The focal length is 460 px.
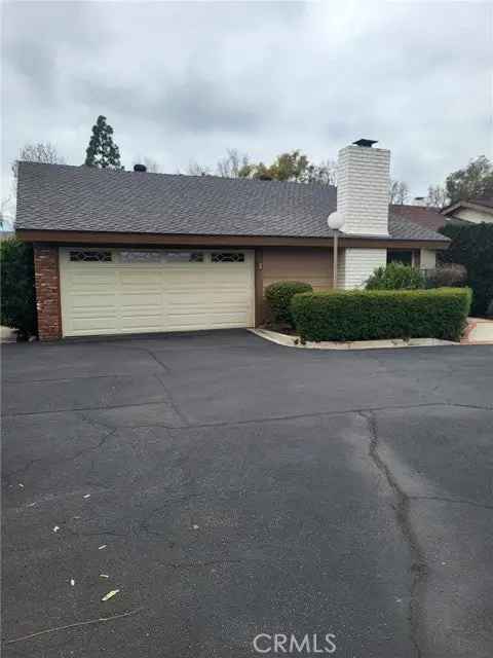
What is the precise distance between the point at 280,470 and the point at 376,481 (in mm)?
780

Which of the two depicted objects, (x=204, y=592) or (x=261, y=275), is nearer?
(x=204, y=592)

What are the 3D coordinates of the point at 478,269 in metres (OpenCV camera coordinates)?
(7.90, -2.01, 15.59)

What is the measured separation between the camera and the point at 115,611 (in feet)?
7.36

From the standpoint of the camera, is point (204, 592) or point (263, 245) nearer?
point (204, 592)

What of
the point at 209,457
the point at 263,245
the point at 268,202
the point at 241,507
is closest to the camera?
the point at 241,507

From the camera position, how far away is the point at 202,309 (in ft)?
42.6

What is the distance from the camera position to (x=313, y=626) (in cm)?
213

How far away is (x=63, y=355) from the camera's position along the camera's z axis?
30.8 feet

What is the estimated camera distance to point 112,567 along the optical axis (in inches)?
102

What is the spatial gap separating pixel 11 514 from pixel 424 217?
22531mm

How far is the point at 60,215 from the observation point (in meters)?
11.4

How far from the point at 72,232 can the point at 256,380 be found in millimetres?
6447

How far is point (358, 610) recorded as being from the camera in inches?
88.0

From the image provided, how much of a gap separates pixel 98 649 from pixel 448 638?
1.56 m

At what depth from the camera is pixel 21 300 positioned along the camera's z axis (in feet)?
38.0

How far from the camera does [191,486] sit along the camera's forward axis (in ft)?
11.8

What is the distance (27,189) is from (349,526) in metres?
12.8

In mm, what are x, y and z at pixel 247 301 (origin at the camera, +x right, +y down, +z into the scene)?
(15, -799, 13422)

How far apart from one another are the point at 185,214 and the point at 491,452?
10.6m

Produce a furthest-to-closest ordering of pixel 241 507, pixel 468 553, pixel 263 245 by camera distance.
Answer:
pixel 263 245
pixel 241 507
pixel 468 553

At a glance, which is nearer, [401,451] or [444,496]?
[444,496]

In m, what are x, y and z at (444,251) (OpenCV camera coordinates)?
(7.07, -2.77, 16.34)
